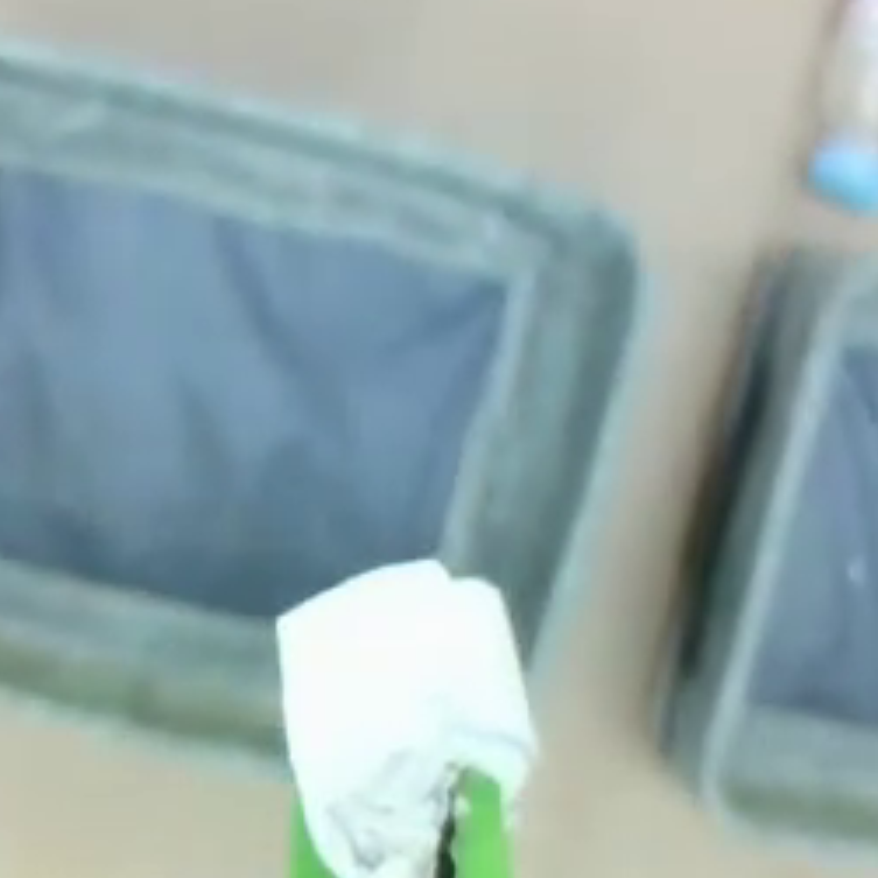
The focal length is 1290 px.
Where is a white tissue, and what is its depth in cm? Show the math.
Pixel: (400, 669)
Edges: (304, 817), (531, 760)
Span in pixels = √((531 - 304)² + (817 - 760)²) = 234 px
True span ≈ 2.7 cm
Distance = focal length × true span / span in pixels = 1290 × 2.7 / 234 = 14.9 cm
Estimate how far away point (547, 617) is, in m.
0.430
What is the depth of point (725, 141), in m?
0.478
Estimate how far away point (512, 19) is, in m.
0.470
